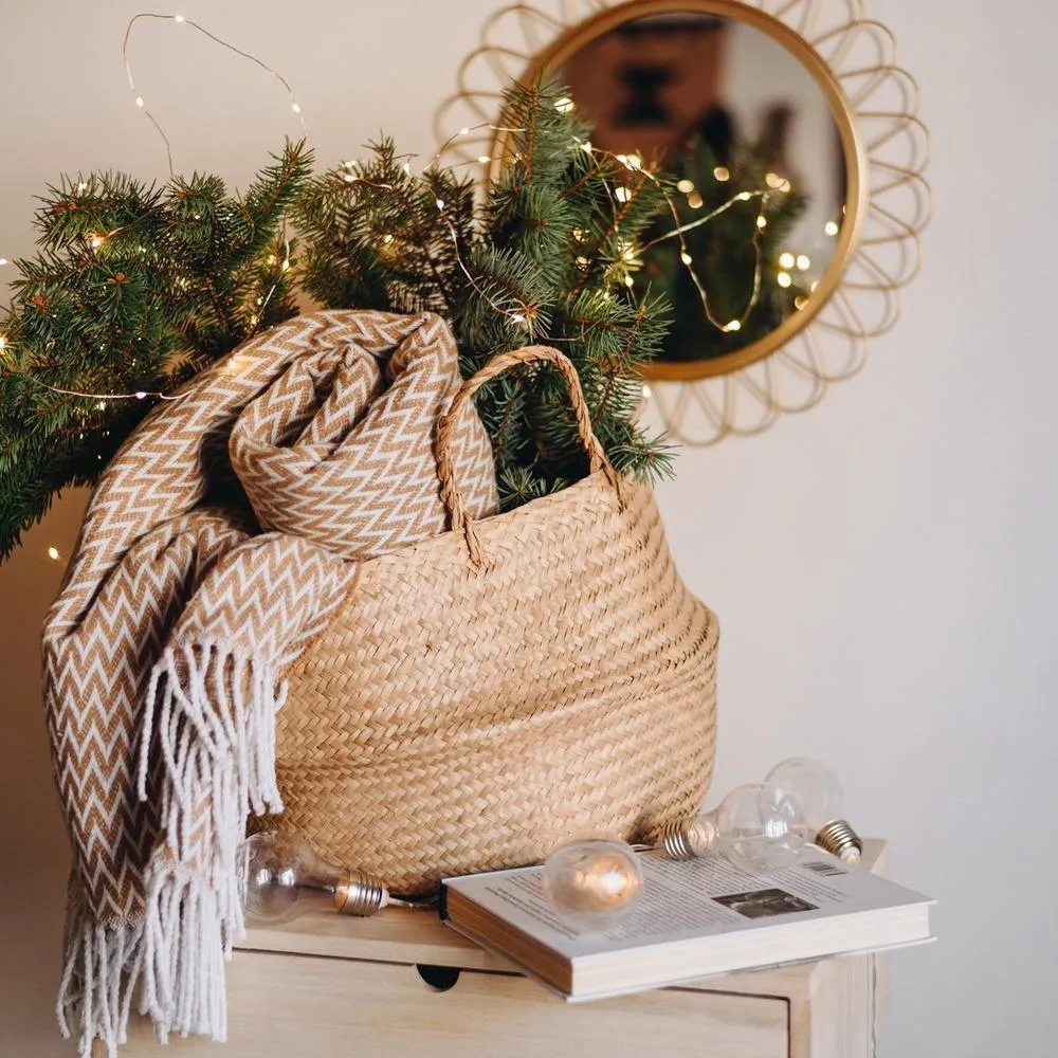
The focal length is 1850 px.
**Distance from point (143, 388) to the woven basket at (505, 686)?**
About 38.2 centimetres

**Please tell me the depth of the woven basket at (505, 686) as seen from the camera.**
About 131.6 centimetres

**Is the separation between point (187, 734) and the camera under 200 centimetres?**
Yes

